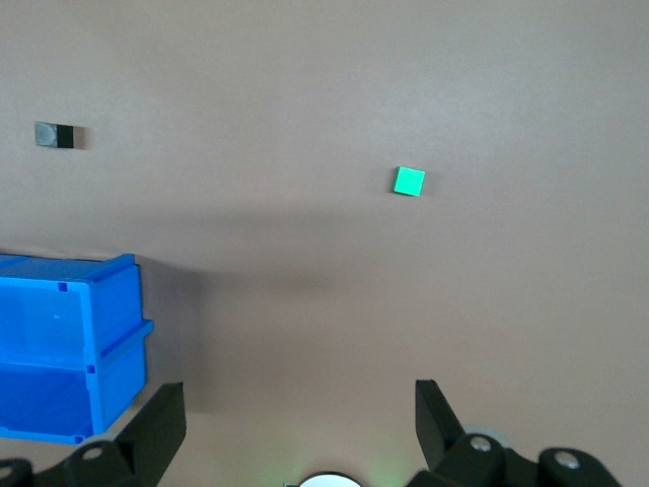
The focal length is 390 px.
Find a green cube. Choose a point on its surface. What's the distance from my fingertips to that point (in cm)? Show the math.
Where the fingertips would meet: at (301, 388), depth: about 16.4 cm
Green cube: at (409, 182), depth: about 55.2 cm
Forward = object depth - fingertip depth = 55.2 - 16.4 = 38.8 cm
Right of the fingertips: about 12.6 cm
Down from the fingertips: about -14.8 cm
Total distance = sqrt(forward^2 + right^2 + down^2) = sqrt(38.8^2 + 12.6^2 + (-14.8)^2) = 43.4 cm
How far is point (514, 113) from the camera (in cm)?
53.7
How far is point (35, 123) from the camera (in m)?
0.608
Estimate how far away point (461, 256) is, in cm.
59.0
